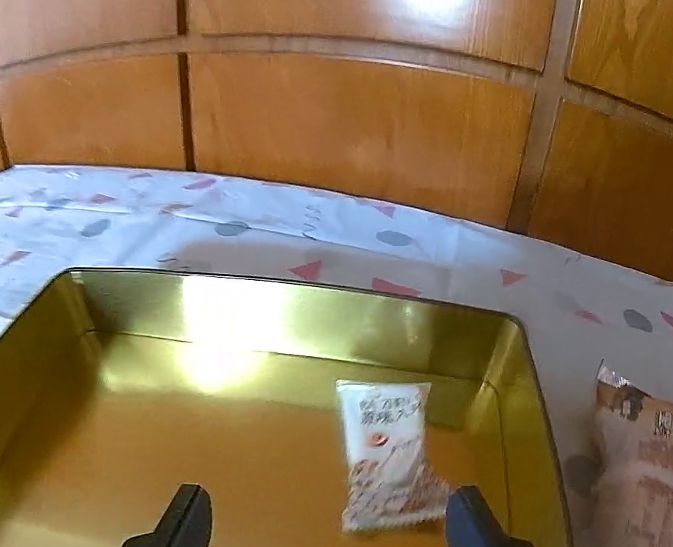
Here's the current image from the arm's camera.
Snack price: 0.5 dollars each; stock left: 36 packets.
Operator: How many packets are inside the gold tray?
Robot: There is one packet inside the gold tray.
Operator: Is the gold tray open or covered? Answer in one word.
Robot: Open
Operator: Can you tell how far the white snack packet at <385, 458> is from the camera? Reply in plain English.
Robot: Depth: 7.8 inches.
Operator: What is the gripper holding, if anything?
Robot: The gripper isn't holding anything.
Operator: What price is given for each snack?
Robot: 0.5 dollars
